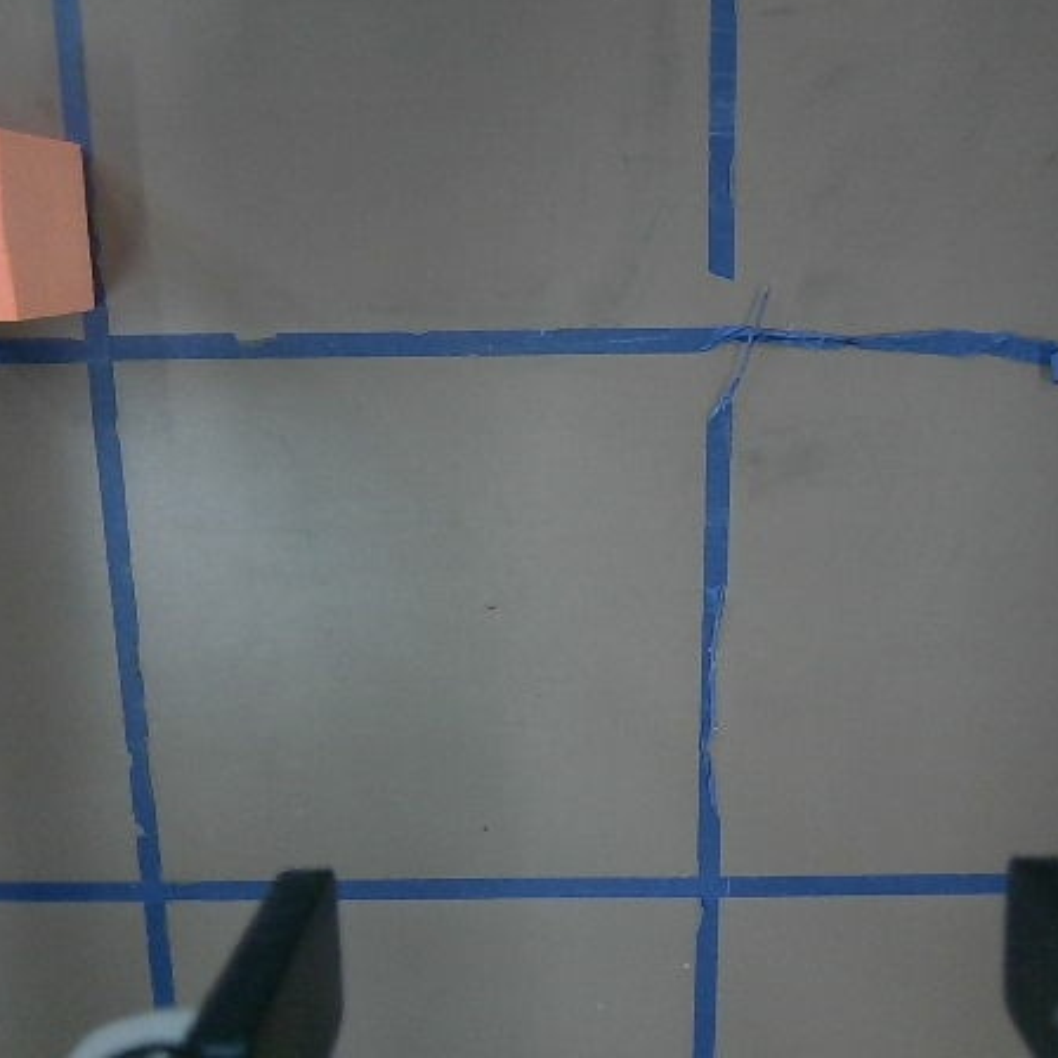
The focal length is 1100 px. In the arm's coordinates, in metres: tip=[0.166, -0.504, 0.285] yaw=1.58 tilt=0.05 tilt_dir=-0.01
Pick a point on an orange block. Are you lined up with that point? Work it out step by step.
Orange block: pixel (20, 183)
Spot straight below the gripper: (619, 530)
Gap right in the image ≈ -0.203 m
Gap up in the image ≈ 0.135 m
Image right, in the arm's axes = (cos(yaw), sin(yaw)) = (cos(1.58), sin(1.58)) = (-0.009, 1.000)
Image up, in the arm's axes = (-sin(yaw), cos(yaw)) = (-1.000, -0.009)
Move = gap right × image right + gap up × image up = -0.203 × (-0.009, 1.000) + 0.135 × (-1.000, -0.009) = (-0.133, -0.204) m
Goal = tip + move = (0.166, -0.504) + (-0.133, -0.204) = (0.033, -0.708) m
Length of the move = √((-0.133)² + (-0.204)²) = 0.244 m
Lined up (within 0.02 m)? 0.244 ≥ 0.02, so no
